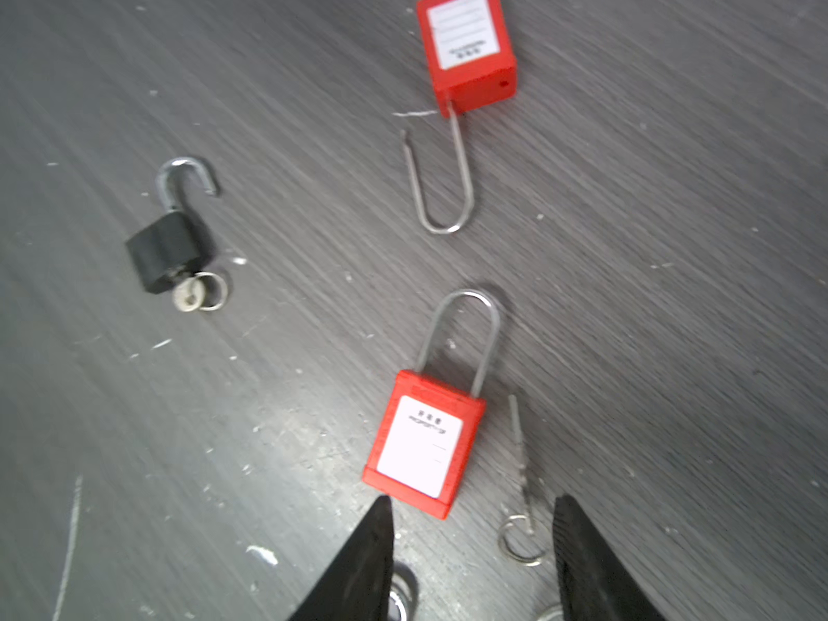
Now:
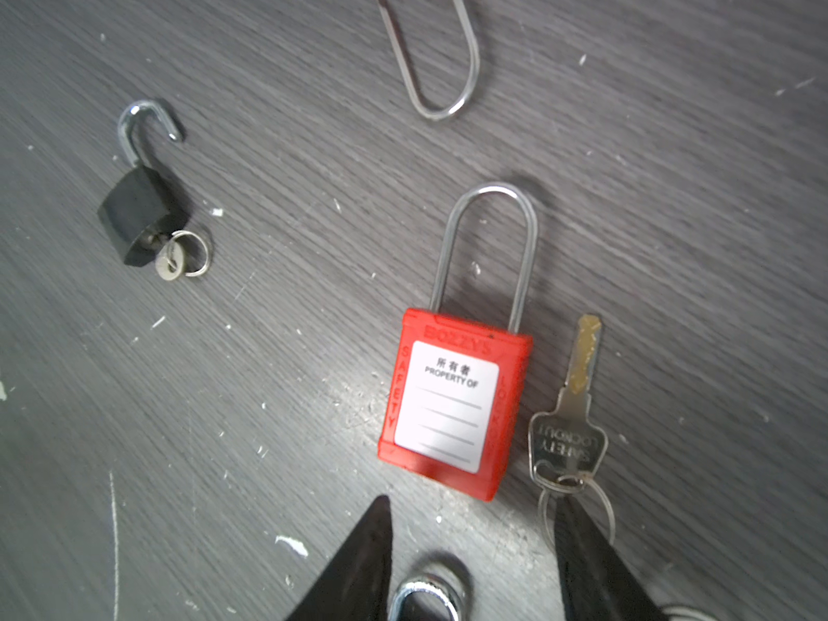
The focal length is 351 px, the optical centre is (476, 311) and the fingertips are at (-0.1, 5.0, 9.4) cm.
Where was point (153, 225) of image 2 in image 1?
[181, 264]
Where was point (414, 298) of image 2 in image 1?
[401, 359]
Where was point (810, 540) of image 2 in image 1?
[652, 560]
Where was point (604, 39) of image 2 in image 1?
[555, 207]
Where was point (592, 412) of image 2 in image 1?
[523, 460]
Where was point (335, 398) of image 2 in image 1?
[323, 429]
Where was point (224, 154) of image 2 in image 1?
[254, 216]
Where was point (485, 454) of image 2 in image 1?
[445, 485]
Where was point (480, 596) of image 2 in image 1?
[424, 600]
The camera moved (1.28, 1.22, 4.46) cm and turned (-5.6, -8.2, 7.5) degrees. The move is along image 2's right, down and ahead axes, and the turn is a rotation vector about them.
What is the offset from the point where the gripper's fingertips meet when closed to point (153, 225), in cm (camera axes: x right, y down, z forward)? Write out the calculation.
Match in image 1: (181, 264)
Lens distortion: small
Without the rotation = (181, 264) rotated by (5.6, 8.2, -7.5) degrees = (250, 268)
Parallax in x = 250 - 153 = 97 px
Pixels from centre = 250 - 476 = -226 px
Depth = (focal length * move right - pixels from centre * move ahead) / parallax = (351 * 1.28 - (-226) * 4.46) / 97 = (449.28 - (-1007.96)) / 97 = 1457.24 / 97 = 15.0 cm
Right of the camera ≈ -13.8 cm
Down from the camera ≈ -3.5 cm
From the fingertips = (right, down, depth) - fingertips = (-13.8, -3.5, 15.0) - (-0.1, 5.0, 9.4) = (-13.7, -8.5, 5.6) cm
Between the fingers? no
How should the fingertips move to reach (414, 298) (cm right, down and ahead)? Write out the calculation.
Match in image 1: (401, 359)
Lens distortion: small
Without the rotation = (401, 359) rotated by (5.6, 8.2, -7.5) degrees = (457, 330)
Parallax in x = 457 - 414 = 43 px
Pixels from centre = 457 - 476 = -19 px
Depth = (focal length * move right - pixels from centre * move ahead) / parallax = (351 * 1.28 - (-19) * 4.46) / 43 = (449.28 - (-84.74)) / 43 = 534.02 / 43 = 12.4 cm
Right of the camera = (x - centre x) * depth / focal length = (414 - 476) * 12.4 / 351 = -2.2 cm
Down from the camera = (y - centre y) * depth / focal length = (298 - 311) * 12.4 / 351 = -0.5 cm
From the fingertips = (right, down, depth) - fingertips = (-2.2, -0.5, 12.4) - (-0.1, 5.0, 9.4) = (-2.1, -5.5, 3.0) cm
Between the fingers? no
